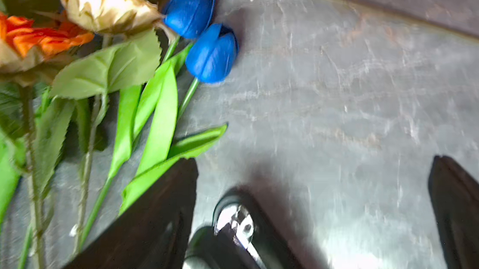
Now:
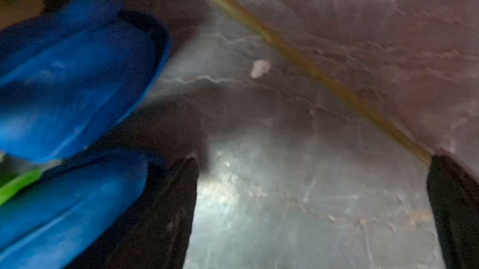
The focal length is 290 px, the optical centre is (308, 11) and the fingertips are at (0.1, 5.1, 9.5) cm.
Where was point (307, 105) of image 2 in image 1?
[275, 3]
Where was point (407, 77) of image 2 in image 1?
out of view
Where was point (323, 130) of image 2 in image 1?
[286, 11]
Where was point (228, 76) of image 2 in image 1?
[242, 3]
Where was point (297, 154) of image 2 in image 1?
[279, 25]
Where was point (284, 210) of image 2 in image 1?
[283, 54]
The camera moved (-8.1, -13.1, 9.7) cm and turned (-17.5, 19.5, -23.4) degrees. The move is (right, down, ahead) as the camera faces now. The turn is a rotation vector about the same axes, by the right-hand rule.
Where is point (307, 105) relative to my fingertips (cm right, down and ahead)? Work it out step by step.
In image 1: (275, 3)
Lens distortion: small
Without the rotation = (275, 3) rotated by (17.5, -19.5, 23.4) degrees = (190, -131)
Shift in y = -131 - 105 = -236 px
Pixels from centre = -131 - 11 = -142 px
Depth = (focal length * move down - pixels from centre * move ahead) / shift = (290 * (-13.1) - (-142) * 9.7) / (-236) = (-3799 - (-1377.4)) / (-236) = -2421.6 / (-236) = 10.3 cm
Right of the camera: about -0.1 cm
Down from the camera: about 3.1 cm
From the fingertips = (right, down, depth) - fingertips = (-0.1, 3.1, 10.3) - (0.1, 5.1, 9.5) = (-0.2, -2.0, 0.8) cm
If I closed now, would that point be between the fingertips? no
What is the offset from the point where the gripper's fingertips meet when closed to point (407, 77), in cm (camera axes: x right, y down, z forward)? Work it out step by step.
In image 1: out of view, so can't triangulate
Depth: about 10.9 cm
Right of the camera: about 3.7 cm
Down from the camera: about 2.3 cm
From the fingertips = (right, down, depth) - fingertips = (3.7, 2.3, 10.9) - (0.1, 5.1, 9.5) = (3.6, -2.8, 1.4) cm
If I closed now, would that point be between the fingertips? no
